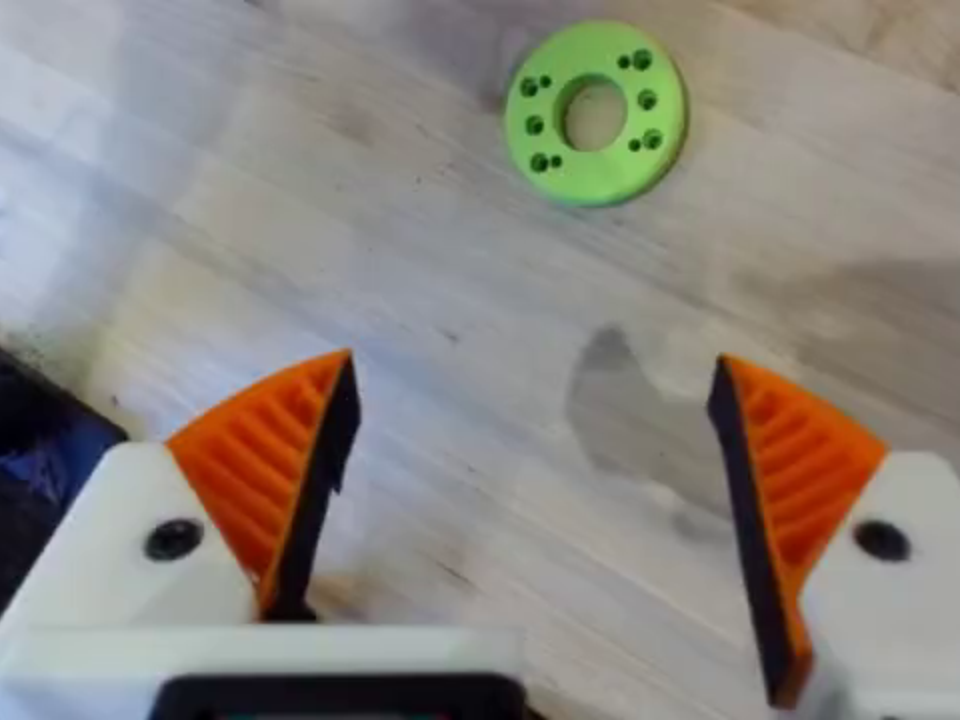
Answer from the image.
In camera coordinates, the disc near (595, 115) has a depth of 376 mm.
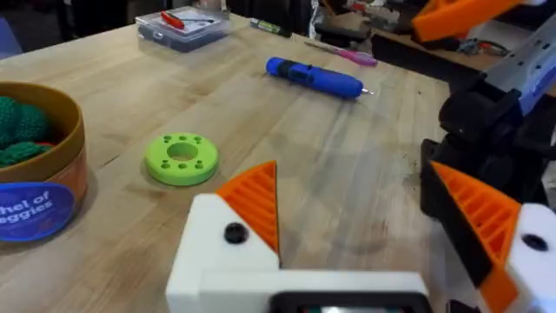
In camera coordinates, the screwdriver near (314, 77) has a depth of 644 mm.
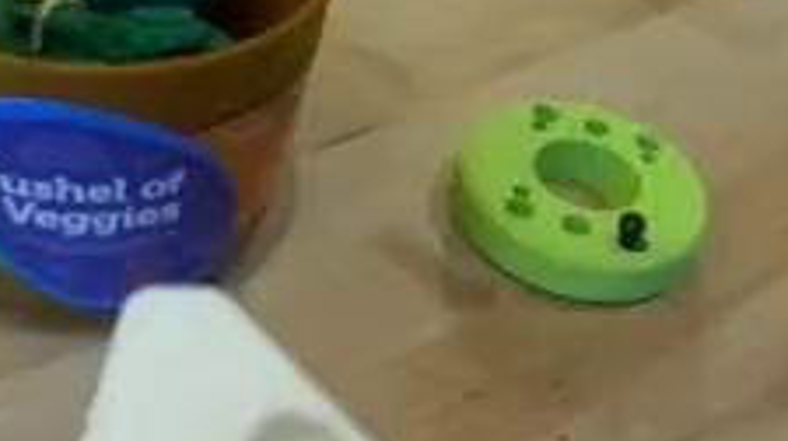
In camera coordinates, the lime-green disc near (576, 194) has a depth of 450 mm.
